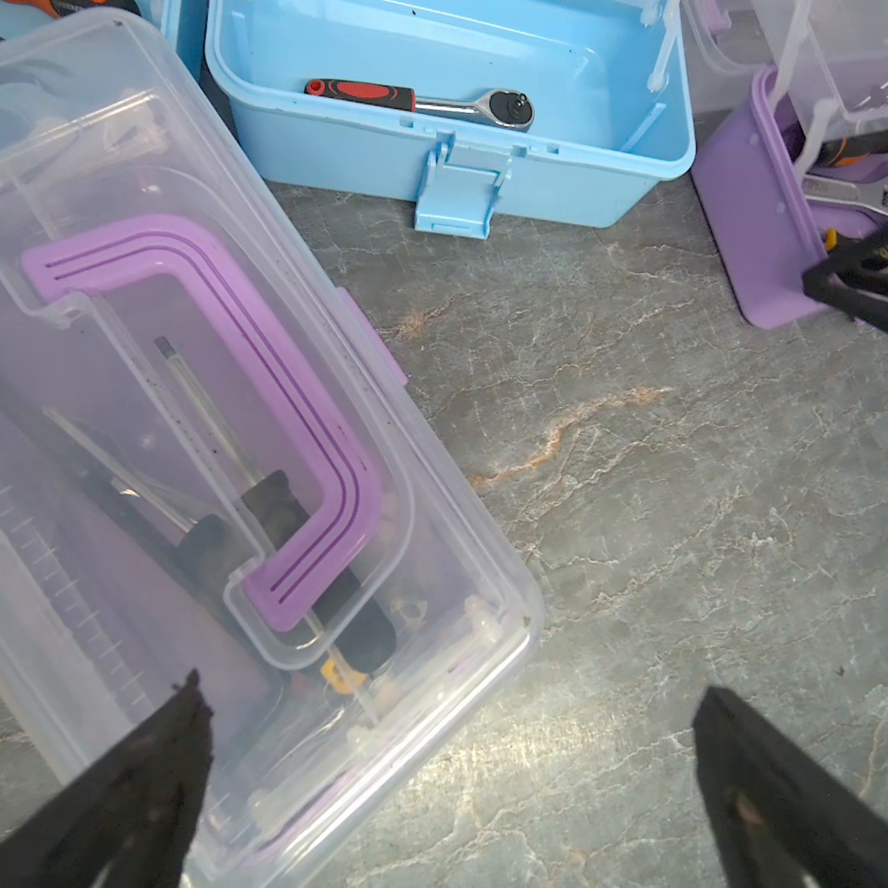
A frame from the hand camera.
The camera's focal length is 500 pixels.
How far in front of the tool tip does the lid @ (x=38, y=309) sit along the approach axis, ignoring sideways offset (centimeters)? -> 9.0
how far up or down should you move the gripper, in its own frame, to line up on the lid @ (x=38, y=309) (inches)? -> up 2.1
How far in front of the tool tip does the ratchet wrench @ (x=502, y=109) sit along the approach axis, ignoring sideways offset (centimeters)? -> 32.6
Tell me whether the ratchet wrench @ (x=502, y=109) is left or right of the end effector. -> right
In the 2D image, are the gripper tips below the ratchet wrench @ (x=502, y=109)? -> yes
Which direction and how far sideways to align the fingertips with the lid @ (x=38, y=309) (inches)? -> left 4.8
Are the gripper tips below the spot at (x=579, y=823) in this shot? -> no
